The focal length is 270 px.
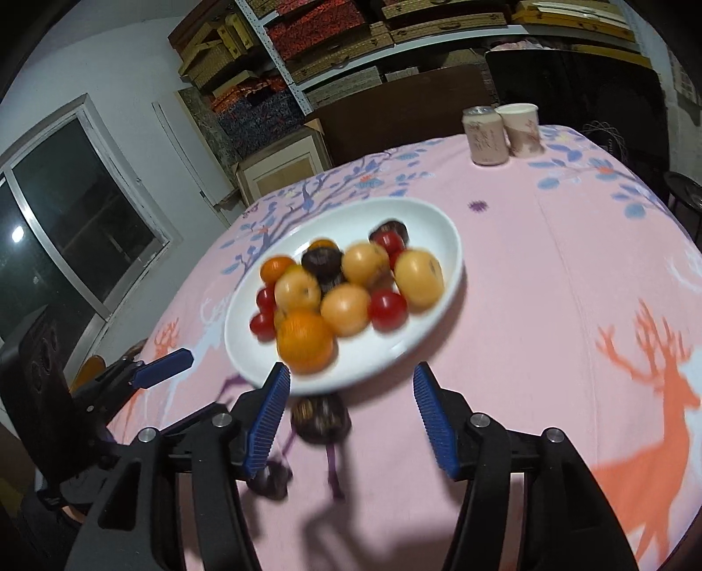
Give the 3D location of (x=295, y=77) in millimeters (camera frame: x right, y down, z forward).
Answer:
(-291, -1119, 1000)

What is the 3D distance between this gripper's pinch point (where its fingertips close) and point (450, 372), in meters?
0.085

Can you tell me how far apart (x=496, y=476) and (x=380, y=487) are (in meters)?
0.118

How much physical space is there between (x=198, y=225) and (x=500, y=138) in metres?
1.535

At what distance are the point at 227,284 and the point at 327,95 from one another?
1207mm

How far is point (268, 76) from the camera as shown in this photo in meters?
1.341

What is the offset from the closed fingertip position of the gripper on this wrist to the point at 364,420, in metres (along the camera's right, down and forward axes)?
(0.007, 0.050, 0.052)

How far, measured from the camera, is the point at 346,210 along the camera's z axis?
1.141ft

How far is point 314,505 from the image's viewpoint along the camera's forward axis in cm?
14.7

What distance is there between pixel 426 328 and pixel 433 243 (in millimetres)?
117

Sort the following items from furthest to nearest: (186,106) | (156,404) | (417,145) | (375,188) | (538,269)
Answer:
(186,106)
(417,145)
(375,188)
(156,404)
(538,269)

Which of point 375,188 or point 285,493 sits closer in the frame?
point 285,493

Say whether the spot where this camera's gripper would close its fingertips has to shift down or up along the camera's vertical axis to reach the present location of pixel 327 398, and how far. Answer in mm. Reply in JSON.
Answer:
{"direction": "down", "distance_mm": 34}

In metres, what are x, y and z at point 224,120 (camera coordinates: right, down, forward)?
(-0.823, -1.149, 1.309)

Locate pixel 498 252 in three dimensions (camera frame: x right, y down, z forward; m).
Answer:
(0.140, -0.045, 0.231)

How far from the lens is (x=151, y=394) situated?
30.3 centimetres

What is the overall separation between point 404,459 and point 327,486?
0.189ft

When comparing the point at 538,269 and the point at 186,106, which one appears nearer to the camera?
the point at 538,269

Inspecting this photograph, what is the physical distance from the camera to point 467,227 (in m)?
0.276

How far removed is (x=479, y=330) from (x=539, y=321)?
0.049 metres

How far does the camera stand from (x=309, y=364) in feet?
0.666

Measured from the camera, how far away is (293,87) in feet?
3.446

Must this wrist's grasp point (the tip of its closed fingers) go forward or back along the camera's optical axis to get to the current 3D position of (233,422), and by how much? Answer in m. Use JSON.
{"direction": "back", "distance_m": 0.056}

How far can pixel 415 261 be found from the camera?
197 mm

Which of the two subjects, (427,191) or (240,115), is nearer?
(427,191)

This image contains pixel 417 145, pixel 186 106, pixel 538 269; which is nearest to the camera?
pixel 538 269

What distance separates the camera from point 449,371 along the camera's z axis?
17.9cm
